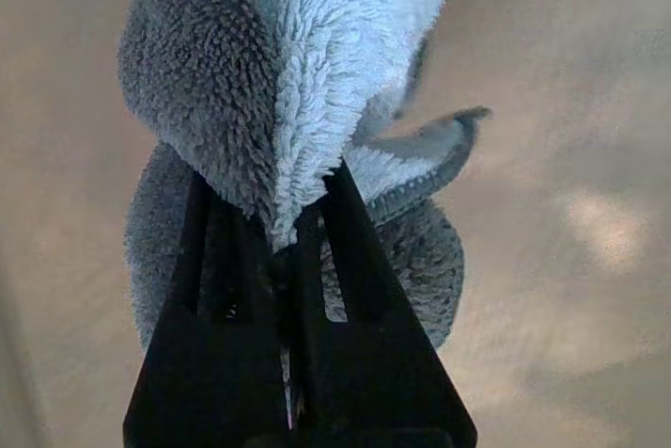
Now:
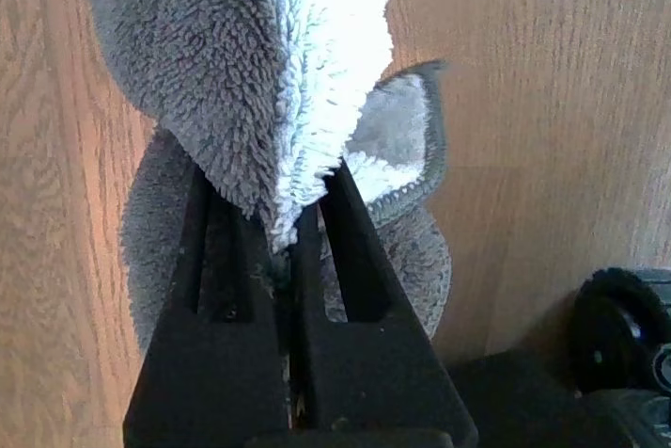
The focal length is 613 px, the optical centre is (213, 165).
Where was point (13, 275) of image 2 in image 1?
[90, 435]
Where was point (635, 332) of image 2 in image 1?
out of view
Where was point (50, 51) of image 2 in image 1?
[121, 283]
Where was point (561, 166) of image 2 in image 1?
out of view
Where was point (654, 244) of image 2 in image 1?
out of view
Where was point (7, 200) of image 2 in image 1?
[83, 382]
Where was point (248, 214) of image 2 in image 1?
on the gripper
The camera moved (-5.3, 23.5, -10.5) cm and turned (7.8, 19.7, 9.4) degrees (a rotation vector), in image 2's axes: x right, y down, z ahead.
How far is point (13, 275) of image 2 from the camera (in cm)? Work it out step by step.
Same point in image 1: (90, 435)
Lens distortion: small
With the camera's turn undone = (90, 435) rotated by (-7.8, -19.7, -9.4) degrees = (-109, 629)
Disparity in y = 629 - 275 = 354 px
Pixels from centre = 629 - 165 = 464 px
Depth = (focal length × move down - pixels from centre × move ahead) / disparity = (613 × 23.5 - 464 × (-10.5)) / 354 = (14405.5 - (-4872)) / 354 = 19277.5 / 354 = 54.5 cm
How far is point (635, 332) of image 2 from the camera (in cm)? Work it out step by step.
Same point in image 1: out of view, so can't triangulate
Depth ≈ 43.4 cm
